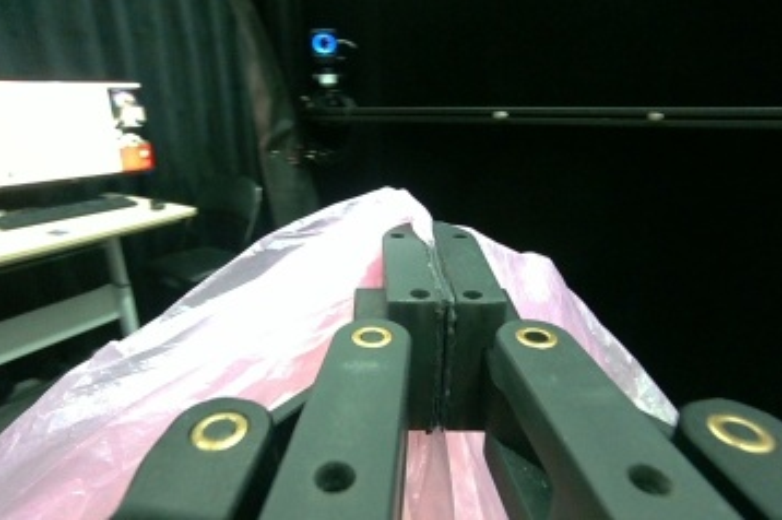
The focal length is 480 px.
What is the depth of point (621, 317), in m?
1.16
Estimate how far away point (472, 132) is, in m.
1.24
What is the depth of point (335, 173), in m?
1.55
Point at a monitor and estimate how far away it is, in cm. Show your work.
Pixel: (40, 132)
Opposite edges: (46, 81), (46, 182)
Apparent size = 182 − 81 = 101 px
Physical size ≈ 35.6 cm
Depth = focal length × physical size ÷ apparent size = 480 × 35.6 ÷ 101 = 169.2 cm
